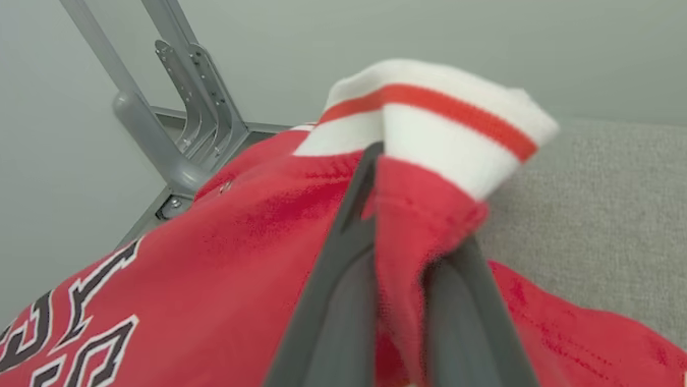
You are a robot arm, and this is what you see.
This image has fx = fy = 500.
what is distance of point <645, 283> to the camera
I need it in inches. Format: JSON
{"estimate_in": 8.3}
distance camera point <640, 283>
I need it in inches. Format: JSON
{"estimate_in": 8.3}
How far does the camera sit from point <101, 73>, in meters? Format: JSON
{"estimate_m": 0.658}
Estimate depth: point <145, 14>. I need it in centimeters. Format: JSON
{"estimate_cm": 74.3}
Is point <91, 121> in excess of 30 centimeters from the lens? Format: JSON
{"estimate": true}
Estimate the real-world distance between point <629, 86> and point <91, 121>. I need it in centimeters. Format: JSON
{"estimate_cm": 66.5}
